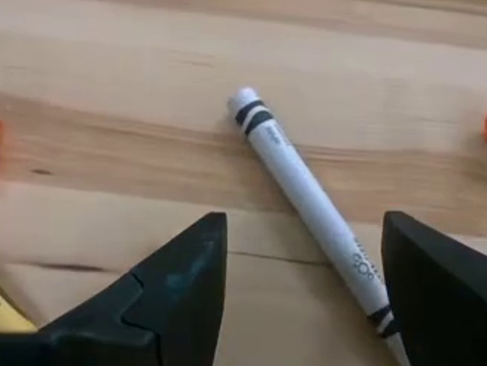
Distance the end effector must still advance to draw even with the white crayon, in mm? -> 12 millimeters
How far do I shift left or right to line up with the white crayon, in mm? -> right by 3 millimeters
